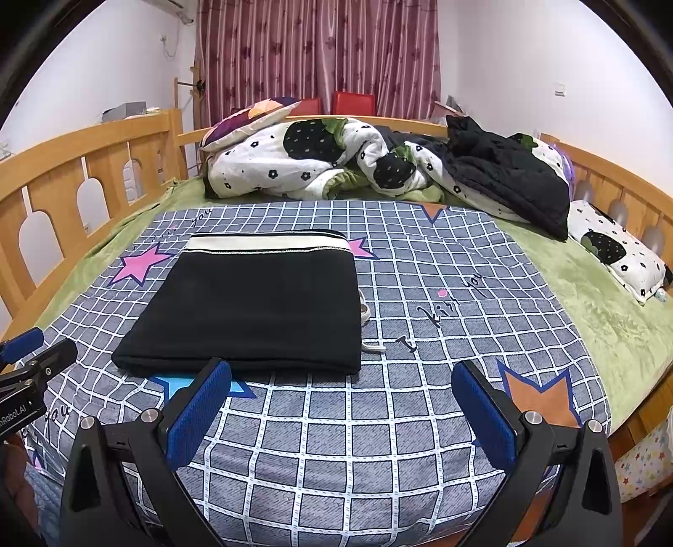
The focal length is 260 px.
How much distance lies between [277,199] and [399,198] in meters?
0.37

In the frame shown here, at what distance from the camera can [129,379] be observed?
235mm

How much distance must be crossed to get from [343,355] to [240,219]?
1.643ft

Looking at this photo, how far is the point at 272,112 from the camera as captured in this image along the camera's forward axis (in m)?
0.68

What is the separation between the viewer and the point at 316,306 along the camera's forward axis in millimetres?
309

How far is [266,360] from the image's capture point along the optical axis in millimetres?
252

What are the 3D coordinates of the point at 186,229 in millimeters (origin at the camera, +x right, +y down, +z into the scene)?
(-409, -152, 589)

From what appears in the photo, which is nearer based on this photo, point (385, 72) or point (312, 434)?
point (312, 434)

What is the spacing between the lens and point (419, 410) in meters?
0.24

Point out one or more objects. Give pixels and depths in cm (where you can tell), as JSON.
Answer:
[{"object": "rumpled floral quilt", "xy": [303, 164], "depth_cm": 65.8}, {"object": "black jacket", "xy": [509, 177], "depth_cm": 65.5}, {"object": "green blanket", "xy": [589, 303]}, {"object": "grey checked sheet", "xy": [337, 446], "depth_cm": 20.8}]

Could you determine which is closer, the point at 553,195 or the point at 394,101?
the point at 553,195

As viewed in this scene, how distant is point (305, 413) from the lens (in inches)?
9.24

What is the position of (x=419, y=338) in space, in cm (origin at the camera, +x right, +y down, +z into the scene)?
(10.3, 6.8, 32.7)

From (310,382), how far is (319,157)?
62.2cm

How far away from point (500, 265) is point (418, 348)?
31.5 centimetres

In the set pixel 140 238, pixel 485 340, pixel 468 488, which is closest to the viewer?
pixel 468 488

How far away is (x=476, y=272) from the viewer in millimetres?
458

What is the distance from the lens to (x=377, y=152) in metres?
0.65
